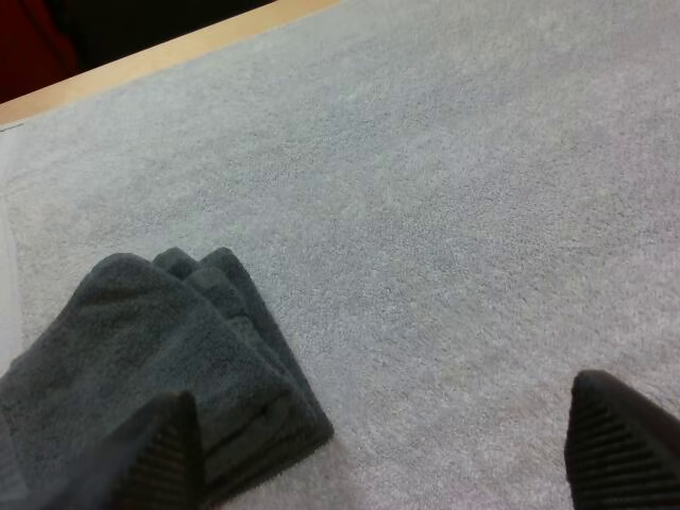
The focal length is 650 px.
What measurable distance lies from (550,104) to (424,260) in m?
0.17

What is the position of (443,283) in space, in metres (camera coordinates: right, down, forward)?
(0.056, 0.010, 0.402)

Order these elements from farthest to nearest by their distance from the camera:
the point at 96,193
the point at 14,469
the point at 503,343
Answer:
1. the point at 96,193
2. the point at 503,343
3. the point at 14,469

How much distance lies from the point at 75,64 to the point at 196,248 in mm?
907

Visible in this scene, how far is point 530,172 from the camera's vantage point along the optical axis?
447 mm

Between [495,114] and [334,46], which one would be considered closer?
[495,114]

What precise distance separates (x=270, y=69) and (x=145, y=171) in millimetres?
156

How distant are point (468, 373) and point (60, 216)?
1.188ft

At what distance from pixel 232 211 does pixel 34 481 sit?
0.23 metres

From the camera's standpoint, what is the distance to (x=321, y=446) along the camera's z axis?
13.60 inches

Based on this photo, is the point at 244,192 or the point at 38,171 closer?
the point at 244,192

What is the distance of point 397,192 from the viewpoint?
46.4 centimetres

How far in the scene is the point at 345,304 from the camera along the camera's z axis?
0.41 metres

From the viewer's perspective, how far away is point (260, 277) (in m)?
0.44

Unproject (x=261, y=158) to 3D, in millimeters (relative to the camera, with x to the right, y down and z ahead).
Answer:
(-74, -87, 524)

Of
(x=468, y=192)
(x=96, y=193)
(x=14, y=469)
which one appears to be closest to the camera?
(x=14, y=469)

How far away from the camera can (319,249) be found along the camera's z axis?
0.44m

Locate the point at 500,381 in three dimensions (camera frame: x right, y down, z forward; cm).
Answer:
(7.9, 6.2, 35.1)

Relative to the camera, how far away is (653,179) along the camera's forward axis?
1.377ft

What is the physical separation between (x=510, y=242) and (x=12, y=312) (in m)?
0.35

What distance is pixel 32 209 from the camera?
21.41 inches

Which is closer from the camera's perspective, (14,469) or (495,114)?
(14,469)

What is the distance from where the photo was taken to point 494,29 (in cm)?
57.1
